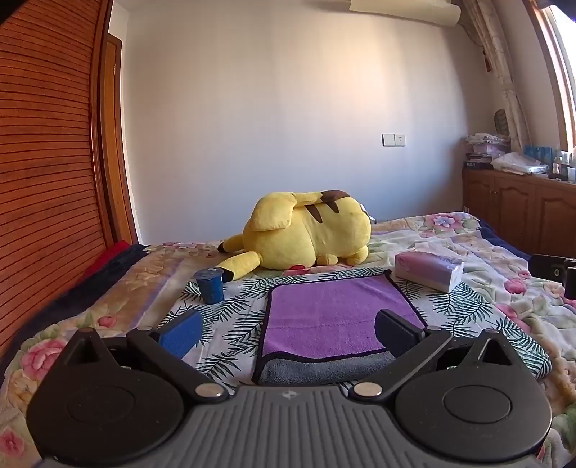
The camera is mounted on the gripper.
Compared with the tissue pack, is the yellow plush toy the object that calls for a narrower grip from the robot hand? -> no
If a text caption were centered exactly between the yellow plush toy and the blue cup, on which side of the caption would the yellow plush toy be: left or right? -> right
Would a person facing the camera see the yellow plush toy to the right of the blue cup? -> no
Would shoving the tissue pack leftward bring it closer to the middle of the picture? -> yes
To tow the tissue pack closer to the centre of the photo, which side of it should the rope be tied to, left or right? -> left
